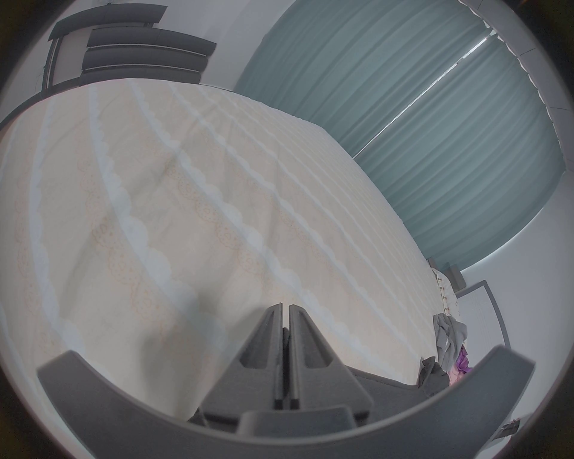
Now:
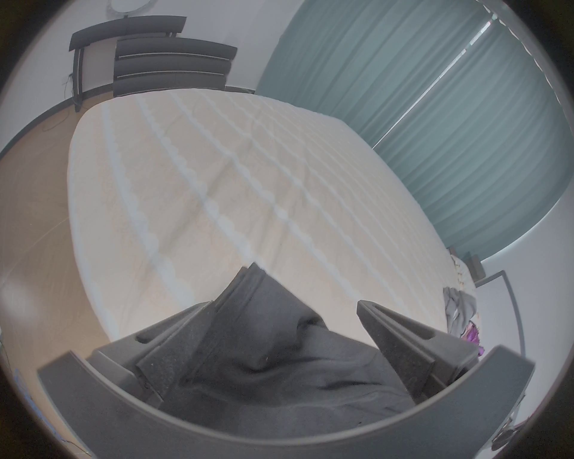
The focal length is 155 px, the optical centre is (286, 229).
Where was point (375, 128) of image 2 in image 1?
[357, 137]
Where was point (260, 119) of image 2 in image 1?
[210, 118]
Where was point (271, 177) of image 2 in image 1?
[196, 239]
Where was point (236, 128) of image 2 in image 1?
[158, 134]
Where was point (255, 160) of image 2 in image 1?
[170, 198]
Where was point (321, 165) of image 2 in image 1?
[300, 191]
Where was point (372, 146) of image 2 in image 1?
[353, 155]
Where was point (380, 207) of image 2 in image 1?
[375, 242]
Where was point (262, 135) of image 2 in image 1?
[203, 144]
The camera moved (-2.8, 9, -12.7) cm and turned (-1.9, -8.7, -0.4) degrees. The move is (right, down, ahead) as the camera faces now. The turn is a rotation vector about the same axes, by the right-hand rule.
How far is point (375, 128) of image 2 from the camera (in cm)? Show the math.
In image 1: (357, 137)
Lens distortion: too large to triangulate
Depth ≈ 115.4 cm
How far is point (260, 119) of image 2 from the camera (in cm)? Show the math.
In image 1: (210, 118)
Lens distortion: too large to triangulate
Depth ≈ 35.3 cm
